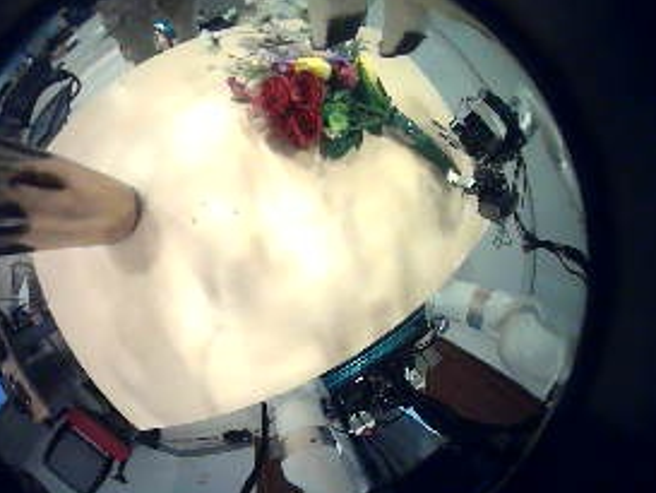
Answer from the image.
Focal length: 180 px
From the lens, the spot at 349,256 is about 31.9 cm away.
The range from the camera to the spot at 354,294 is 32.7 cm.
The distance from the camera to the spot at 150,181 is 17.8 cm.
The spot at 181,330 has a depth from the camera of 19.9 cm.
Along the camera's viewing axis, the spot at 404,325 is 45.6 cm out.
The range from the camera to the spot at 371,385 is 44.9 cm.
